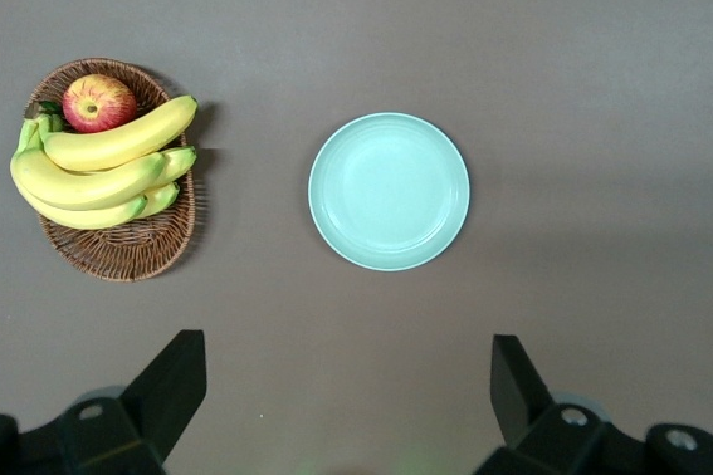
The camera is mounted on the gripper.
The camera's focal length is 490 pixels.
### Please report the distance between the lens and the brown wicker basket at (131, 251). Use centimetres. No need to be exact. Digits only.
64

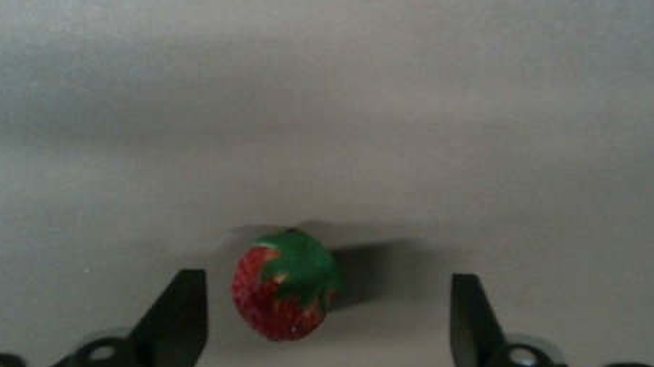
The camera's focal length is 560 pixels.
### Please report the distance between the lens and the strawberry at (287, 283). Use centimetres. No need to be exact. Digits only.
16

